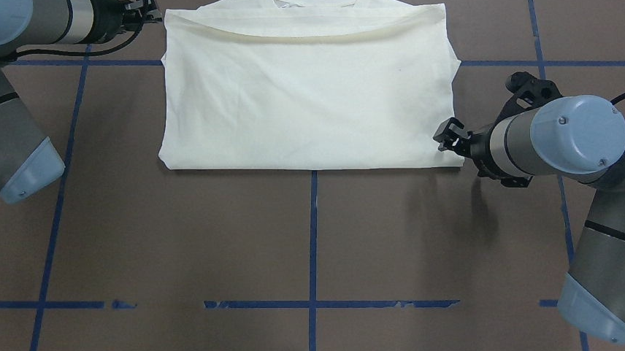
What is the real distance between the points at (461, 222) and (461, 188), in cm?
5.6
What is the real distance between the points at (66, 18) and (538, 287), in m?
0.739
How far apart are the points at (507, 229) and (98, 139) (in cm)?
67.5
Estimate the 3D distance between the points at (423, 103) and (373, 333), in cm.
36.6
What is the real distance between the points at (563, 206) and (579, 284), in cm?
30.7
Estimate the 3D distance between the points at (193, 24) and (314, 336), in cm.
55.7
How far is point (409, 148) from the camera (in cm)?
82.0
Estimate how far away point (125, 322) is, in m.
0.743
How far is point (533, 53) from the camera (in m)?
0.908
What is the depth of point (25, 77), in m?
0.887
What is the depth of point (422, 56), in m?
0.889
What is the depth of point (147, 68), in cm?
89.4
